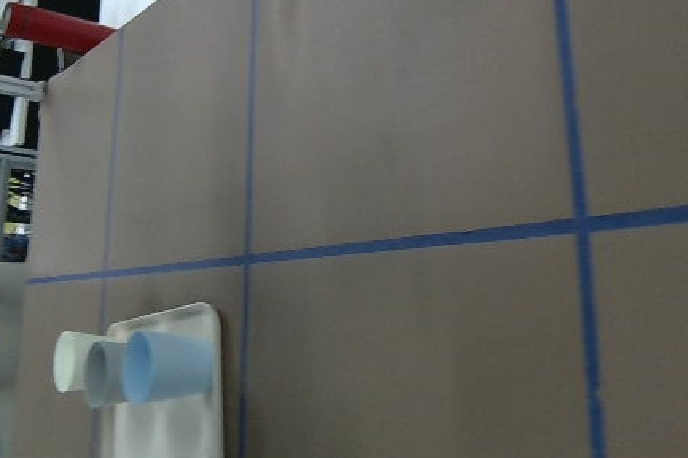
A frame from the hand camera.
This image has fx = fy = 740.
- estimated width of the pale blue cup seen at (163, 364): 65 millimetres
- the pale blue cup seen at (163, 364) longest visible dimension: 98 millimetres
